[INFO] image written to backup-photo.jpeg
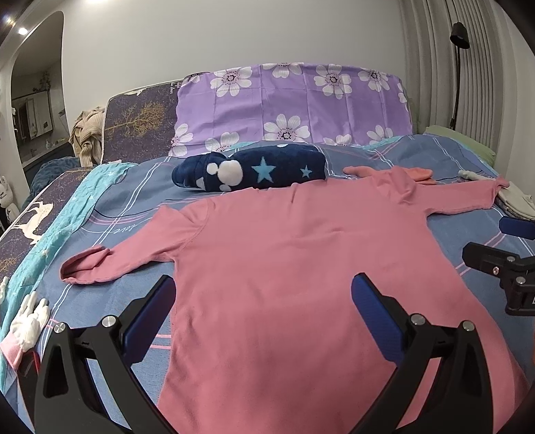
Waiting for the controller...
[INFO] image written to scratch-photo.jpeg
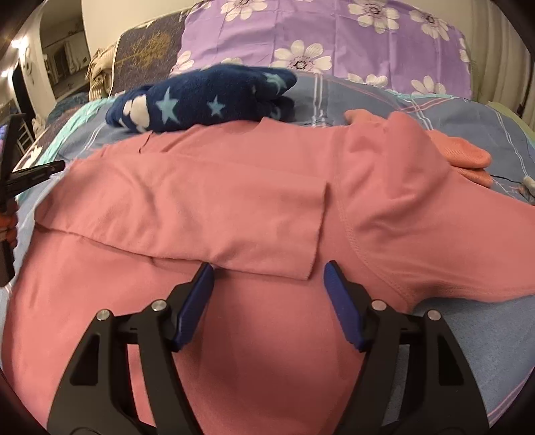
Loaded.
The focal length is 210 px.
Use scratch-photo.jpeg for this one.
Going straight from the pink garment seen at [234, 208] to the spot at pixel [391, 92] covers 65.9 cm.
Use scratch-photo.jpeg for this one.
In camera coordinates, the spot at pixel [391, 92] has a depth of 48.5 cm.
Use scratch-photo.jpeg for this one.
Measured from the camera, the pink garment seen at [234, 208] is 14.0 cm away.
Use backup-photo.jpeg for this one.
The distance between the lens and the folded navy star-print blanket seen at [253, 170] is 46.7 cm.
